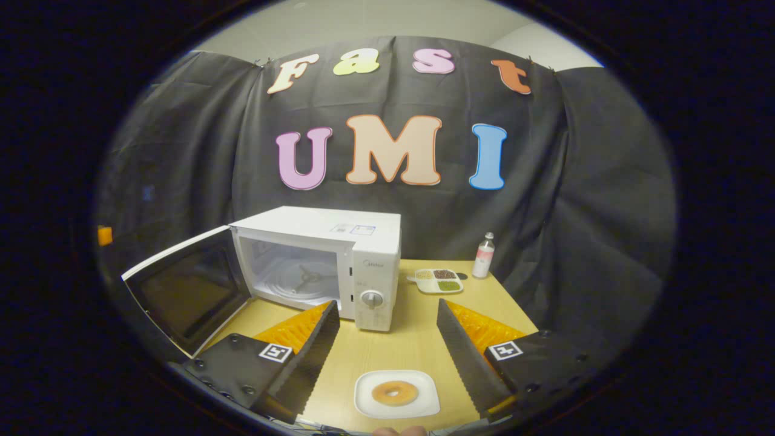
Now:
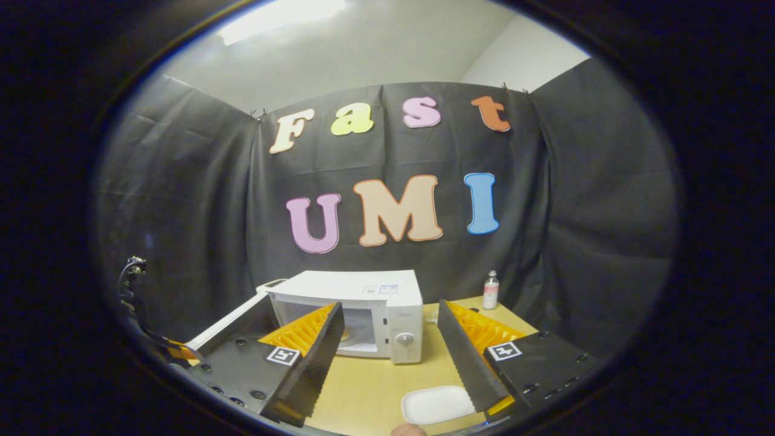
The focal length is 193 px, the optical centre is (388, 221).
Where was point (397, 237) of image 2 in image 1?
[388, 177]
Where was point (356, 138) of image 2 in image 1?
[359, 78]
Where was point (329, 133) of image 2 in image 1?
[331, 73]
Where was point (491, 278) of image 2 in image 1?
[487, 242]
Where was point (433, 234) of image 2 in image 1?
[430, 179]
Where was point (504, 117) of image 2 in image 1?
[525, 82]
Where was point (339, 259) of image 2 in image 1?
[323, 197]
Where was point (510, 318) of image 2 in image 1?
[500, 292]
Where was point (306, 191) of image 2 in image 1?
[297, 126]
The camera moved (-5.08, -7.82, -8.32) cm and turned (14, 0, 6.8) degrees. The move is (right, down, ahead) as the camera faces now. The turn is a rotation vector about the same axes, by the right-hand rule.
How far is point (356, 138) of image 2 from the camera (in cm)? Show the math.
Same point in image 1: (359, 78)
Lens distortion: too large to triangulate
Estimated depth ~ 86.1 cm
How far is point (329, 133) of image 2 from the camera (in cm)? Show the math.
Same point in image 1: (331, 73)
Lens distortion: too large to triangulate
Estimated depth ~ 87.5 cm
